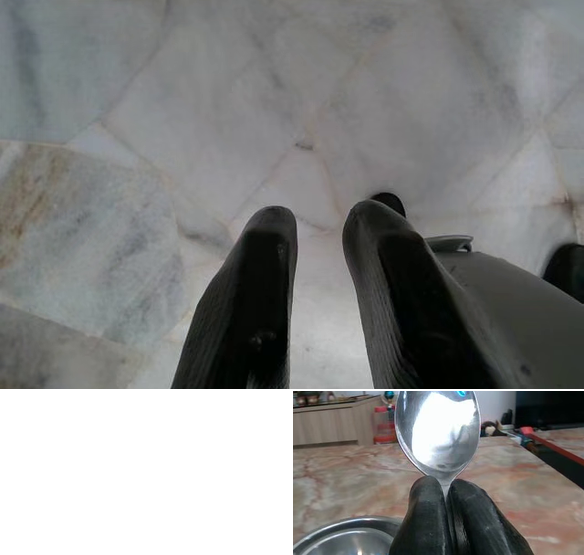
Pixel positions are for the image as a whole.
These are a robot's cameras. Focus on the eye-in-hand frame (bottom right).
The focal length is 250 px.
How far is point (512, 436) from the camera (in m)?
1.244
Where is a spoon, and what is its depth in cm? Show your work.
Location: (437, 418)
Endpoints: (400, 392), (475, 450)
Size in the image = √((475 − 400)² + (450 − 392)²) = 95 px
Actual size ≈ 4.5 cm
Distance = focal length × actual size / size in the image = 250 × 4.5 / 95 = 11.8 cm
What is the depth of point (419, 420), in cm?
11.8
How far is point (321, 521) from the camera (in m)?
0.430
